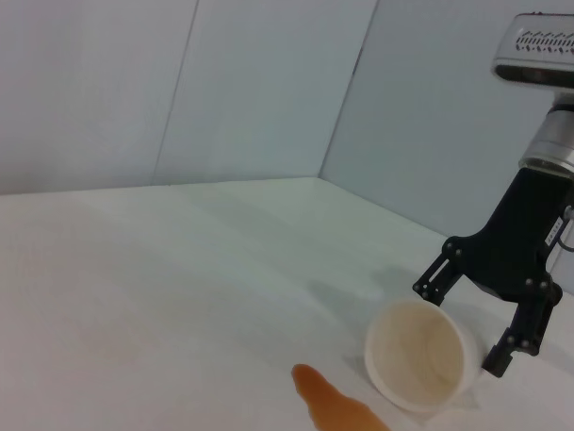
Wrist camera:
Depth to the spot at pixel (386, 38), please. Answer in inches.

35.2 in.

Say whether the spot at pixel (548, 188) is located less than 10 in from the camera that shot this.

No

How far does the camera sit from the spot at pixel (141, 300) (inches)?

The depth is 15.7 in.

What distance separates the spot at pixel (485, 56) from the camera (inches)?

32.4 in.

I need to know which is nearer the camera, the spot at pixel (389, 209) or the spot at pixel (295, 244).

Closer: the spot at pixel (295, 244)

